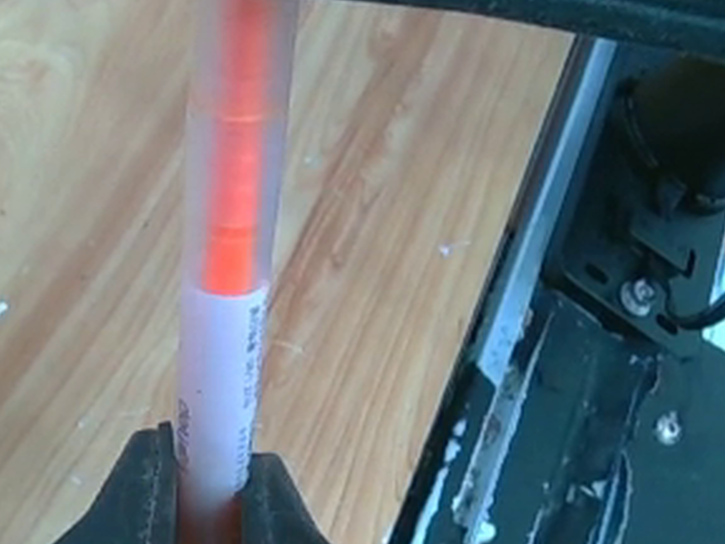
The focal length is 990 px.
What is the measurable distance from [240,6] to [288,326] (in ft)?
0.75

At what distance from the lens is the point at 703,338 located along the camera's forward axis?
411 mm

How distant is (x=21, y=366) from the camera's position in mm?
266

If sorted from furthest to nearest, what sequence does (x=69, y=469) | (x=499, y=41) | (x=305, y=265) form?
(x=499, y=41) > (x=305, y=265) > (x=69, y=469)

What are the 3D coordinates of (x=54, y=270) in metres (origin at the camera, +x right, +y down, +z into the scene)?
(-0.091, -0.001, 0.284)

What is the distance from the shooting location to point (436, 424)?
1.094 ft

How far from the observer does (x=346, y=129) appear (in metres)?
0.37

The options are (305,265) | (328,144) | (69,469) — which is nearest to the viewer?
(69,469)

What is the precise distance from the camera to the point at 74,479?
0.854ft

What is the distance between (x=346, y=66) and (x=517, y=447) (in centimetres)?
15.4

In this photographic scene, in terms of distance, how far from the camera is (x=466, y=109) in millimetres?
404

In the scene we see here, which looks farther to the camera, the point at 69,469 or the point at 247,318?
the point at 69,469

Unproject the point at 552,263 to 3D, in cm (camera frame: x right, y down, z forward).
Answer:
(7.0, -0.3, 38.5)

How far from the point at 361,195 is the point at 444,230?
0.04m

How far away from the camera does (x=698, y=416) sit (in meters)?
0.39

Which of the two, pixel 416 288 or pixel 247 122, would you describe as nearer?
pixel 247 122

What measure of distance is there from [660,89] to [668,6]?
1.112 feet

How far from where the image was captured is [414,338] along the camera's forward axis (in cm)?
34.2

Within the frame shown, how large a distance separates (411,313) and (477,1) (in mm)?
262

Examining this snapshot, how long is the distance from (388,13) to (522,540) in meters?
0.21

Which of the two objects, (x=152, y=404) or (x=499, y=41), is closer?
(x=152, y=404)

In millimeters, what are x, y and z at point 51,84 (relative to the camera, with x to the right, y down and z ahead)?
(-100, -61, 310)

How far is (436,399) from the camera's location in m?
0.34
